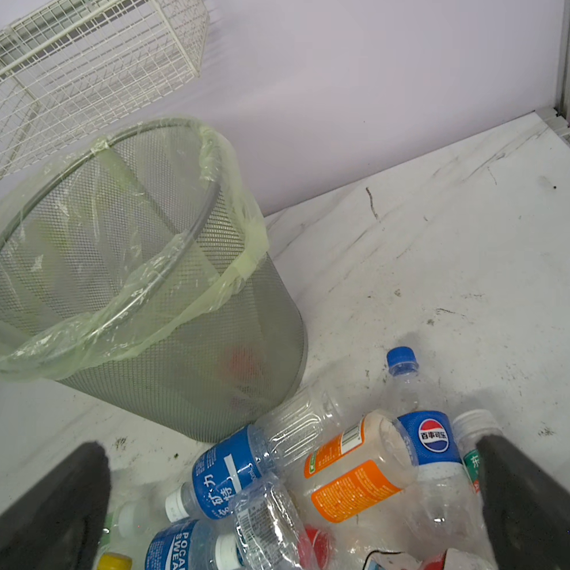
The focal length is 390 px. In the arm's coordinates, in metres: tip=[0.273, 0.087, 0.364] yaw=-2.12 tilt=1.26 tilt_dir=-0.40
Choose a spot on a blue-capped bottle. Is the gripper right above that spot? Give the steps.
Blue-capped bottle: at (441, 512)
Going straight down, the gripper lands at: (444, 568)
Gap right in the picture ≈ 0.005 m
Gap up in the picture ≈ 0.035 m
Picture right, in the arm's axes = (cos(yaw), sin(yaw)) = (cos(-2.12), sin(-2.12)) = (-0.522, -0.853)
Picture up, in the arm's axes = (-sin(yaw), cos(yaw)) = (0.853, -0.522)
Move = gap right × picture right + gap up × picture up = 0.005 × (-0.522, -0.853) + 0.035 × (0.853, -0.522) = (0.027, -0.023) m
New position = tip + move = (0.273, 0.087) + (0.027, -0.023) = (0.300, 0.064) m
Distance to move = √(0.027² + (-0.023)²) = 0.035 m
Lined up (within 0.02 m)? 0.035 ≥ 0.02, so no
